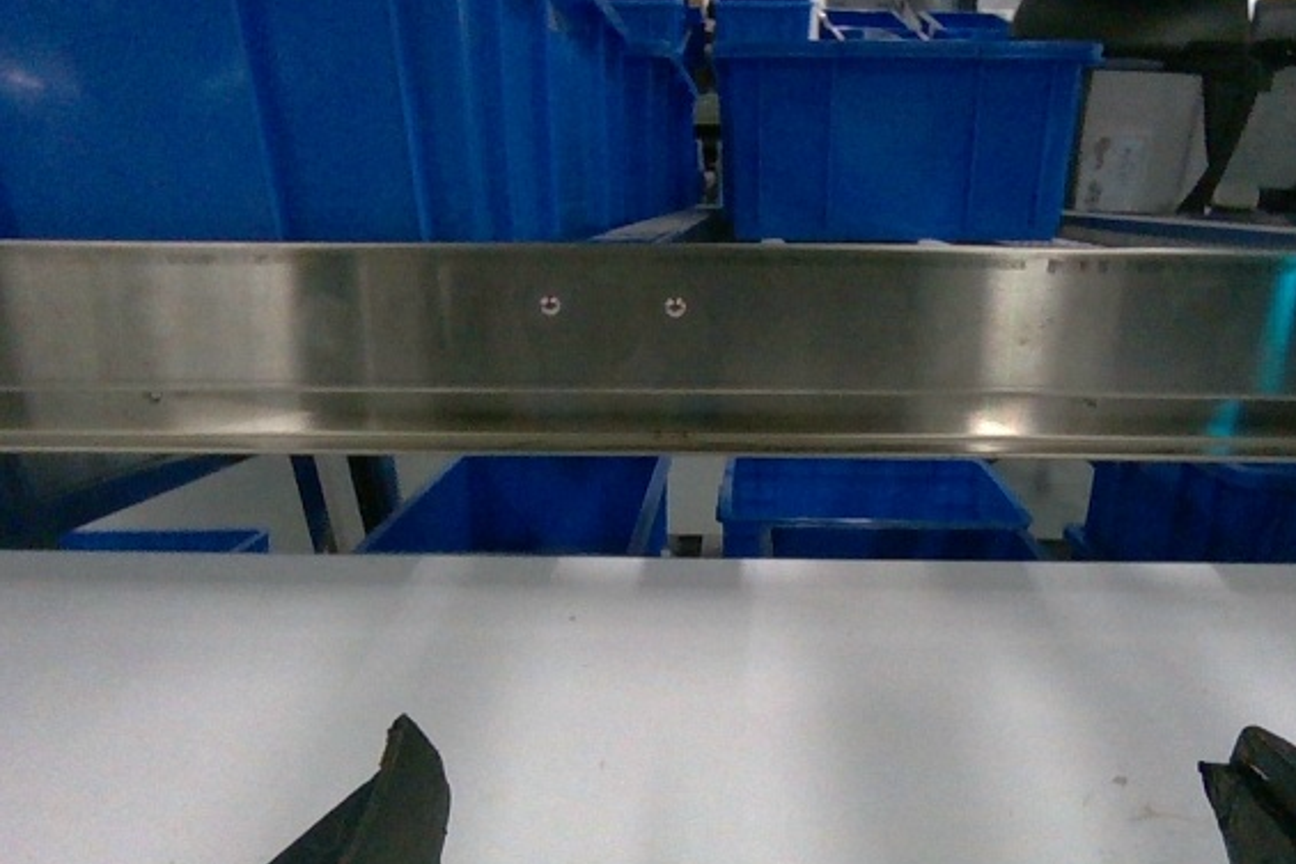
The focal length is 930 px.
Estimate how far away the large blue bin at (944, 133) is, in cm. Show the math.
Real size ~ 31.3 cm
Edges: (723, 129), (1074, 136)
Size in pixels = sqrt((1074 - 723)**2 + (136 - 129)**2) = 351 px
Distance from the camera = focal length * real size / size in pixels = 930 * 31.3 / 351 = 82.9 cm
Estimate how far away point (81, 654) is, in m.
0.45
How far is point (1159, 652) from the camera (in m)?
0.47
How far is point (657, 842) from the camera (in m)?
0.35
